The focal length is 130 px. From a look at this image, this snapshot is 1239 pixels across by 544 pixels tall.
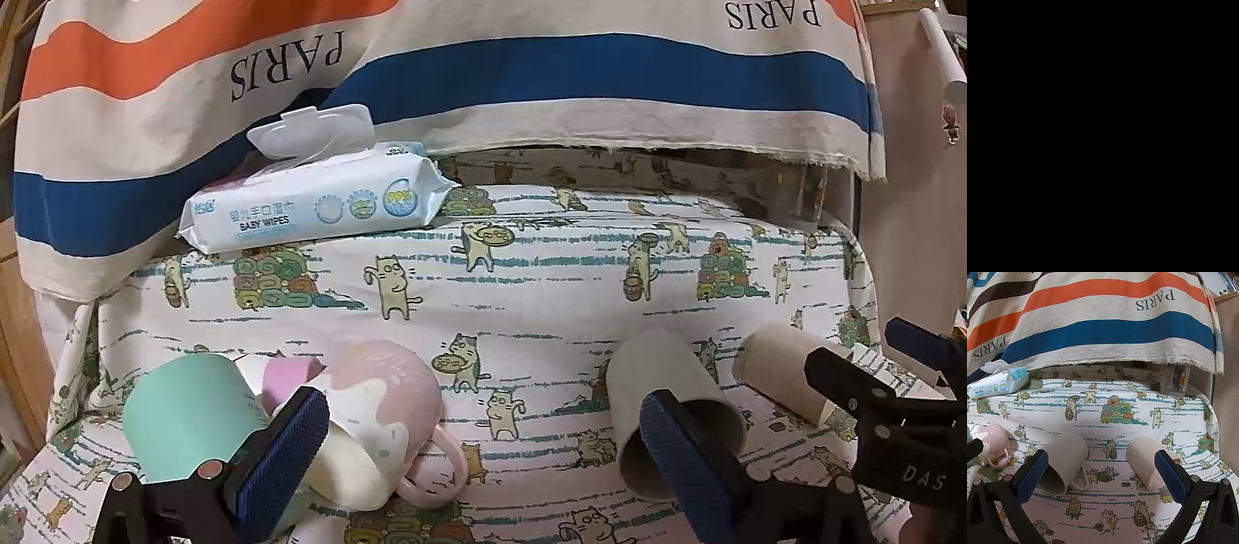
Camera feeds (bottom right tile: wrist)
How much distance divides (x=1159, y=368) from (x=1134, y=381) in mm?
144

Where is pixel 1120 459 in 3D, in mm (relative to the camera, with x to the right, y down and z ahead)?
(41, 122, 284)

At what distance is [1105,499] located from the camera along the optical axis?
0.565 feet

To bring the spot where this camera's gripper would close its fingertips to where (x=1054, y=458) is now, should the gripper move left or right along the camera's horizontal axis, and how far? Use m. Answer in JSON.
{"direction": "left", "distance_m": 0.073}

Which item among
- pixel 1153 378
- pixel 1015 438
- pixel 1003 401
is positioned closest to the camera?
pixel 1003 401

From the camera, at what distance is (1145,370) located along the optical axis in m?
0.425

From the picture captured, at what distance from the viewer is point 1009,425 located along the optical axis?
28.0 centimetres

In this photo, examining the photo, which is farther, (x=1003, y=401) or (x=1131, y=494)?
(x=1003, y=401)

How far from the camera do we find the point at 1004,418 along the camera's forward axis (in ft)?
0.902

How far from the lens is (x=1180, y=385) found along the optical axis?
0.270 meters

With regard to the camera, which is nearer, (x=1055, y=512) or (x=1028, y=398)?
(x=1055, y=512)

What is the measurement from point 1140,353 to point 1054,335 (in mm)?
231

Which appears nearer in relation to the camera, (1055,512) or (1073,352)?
(1055,512)

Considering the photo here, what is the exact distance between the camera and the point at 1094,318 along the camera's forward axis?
0.843ft

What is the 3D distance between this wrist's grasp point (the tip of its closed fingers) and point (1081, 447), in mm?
120

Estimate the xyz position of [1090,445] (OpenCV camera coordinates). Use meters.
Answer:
(-0.030, 0.087, 0.293)

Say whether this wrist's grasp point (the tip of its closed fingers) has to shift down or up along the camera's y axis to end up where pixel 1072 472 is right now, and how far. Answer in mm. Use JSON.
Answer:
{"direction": "down", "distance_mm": 64}

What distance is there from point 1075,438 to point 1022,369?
271 mm

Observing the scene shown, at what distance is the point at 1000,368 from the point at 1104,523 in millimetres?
439

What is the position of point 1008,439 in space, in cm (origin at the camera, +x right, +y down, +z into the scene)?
(-23.3, 7.5, 24.5)

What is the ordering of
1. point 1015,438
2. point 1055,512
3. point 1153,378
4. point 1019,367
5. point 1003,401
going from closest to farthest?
1. point 1055,512
2. point 1003,401
3. point 1015,438
4. point 1019,367
5. point 1153,378

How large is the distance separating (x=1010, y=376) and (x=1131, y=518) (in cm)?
38.1

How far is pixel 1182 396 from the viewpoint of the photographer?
0.287 meters

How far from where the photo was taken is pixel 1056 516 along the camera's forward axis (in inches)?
5.03

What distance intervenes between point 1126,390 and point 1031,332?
305 millimetres

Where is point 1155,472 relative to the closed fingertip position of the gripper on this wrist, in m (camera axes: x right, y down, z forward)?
(0.085, 0.061, 0.046)

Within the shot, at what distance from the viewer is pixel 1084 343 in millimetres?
283
